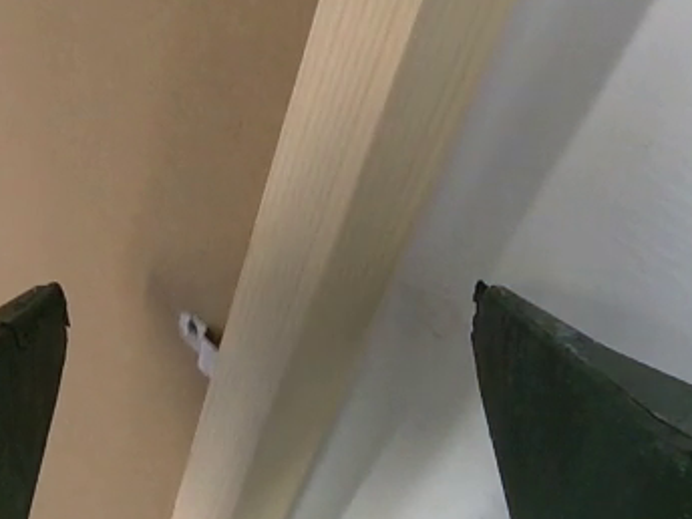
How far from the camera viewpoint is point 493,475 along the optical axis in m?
0.174

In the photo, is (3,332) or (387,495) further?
(387,495)

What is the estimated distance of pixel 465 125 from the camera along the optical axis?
0.520 feet

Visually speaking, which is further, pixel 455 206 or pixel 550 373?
pixel 455 206

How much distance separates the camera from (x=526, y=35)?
5.75 inches

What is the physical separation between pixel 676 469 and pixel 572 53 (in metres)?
0.087

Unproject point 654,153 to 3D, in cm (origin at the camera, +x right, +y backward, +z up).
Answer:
(5.3, -13.7, 1.8)

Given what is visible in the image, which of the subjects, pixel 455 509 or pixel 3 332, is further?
pixel 455 509

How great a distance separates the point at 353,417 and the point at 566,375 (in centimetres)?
9.8

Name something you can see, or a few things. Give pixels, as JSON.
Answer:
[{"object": "wooden rail", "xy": [413, 19]}, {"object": "board", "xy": [33, 19]}]

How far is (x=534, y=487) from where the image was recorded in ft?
0.386

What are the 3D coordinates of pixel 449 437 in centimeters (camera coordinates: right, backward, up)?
(2.3, -17.8, -4.0)

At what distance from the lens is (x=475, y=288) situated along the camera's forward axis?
0.522 feet

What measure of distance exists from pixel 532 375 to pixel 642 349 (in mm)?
38

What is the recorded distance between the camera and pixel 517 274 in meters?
0.159

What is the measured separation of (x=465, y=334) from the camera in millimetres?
168

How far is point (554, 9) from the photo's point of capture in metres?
0.141
